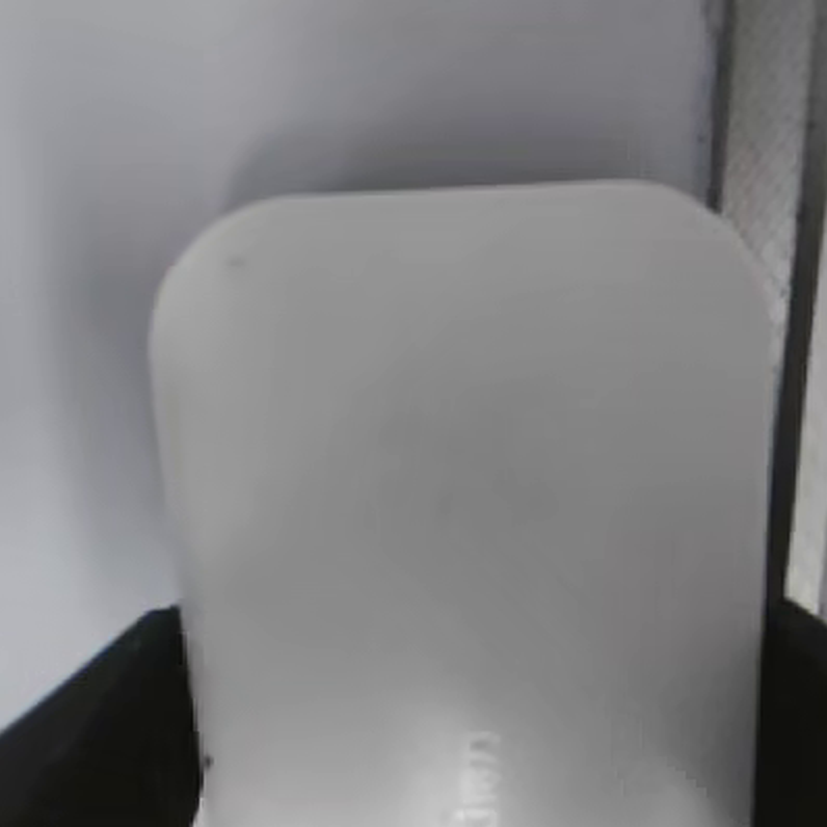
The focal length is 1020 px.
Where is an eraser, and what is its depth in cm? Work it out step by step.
Position in the image: (470, 520)
Endpoints: (183, 590), (761, 590)
Size in the image = 761 - 183 = 578 px
True size ≈ 6.0 cm
Distance from the camera = focal length × true size / size in the image = 1020 × 6.0 / 578 = 10.6 cm
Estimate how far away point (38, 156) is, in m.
0.130
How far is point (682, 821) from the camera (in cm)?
11.2
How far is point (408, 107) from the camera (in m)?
0.127
